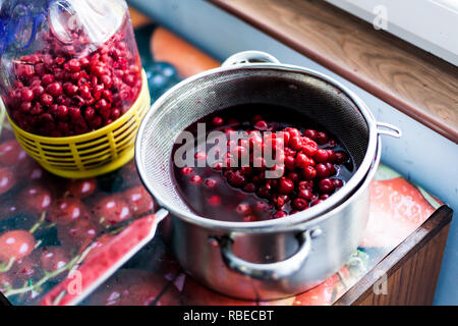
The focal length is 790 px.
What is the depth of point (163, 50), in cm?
94.3
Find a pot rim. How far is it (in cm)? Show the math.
Location: (298, 216)
Edges: (137, 167), (380, 151)
Apparent size = √((380 - 137)² + (167 - 151)²) = 244 px
True size ≈ 19.2 cm
Depth = focal length × true size / apparent size = 790 × 19.2 / 244 = 62.2 cm
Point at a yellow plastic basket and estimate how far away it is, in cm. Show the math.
Location: (89, 144)
Edges: (37, 161), (148, 109)
Apparent size = √((148 - 37)² + (161 - 109)²) = 123 px
True size ≈ 11.9 cm
Depth = focal length × true size / apparent size = 790 × 11.9 / 123 = 76.4 cm
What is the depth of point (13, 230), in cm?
75.2
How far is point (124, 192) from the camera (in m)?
0.780
